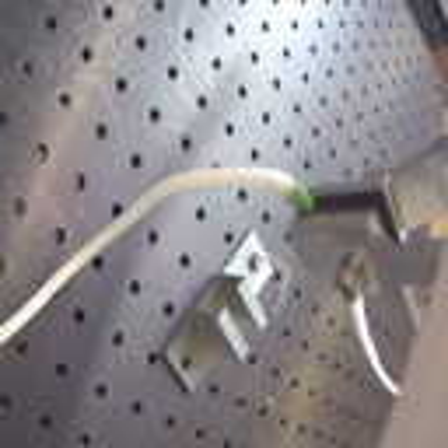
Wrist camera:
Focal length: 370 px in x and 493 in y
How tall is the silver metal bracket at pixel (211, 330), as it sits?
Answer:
Its top is 1.1 in up.
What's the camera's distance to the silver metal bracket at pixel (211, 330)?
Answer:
About 8.8 in.
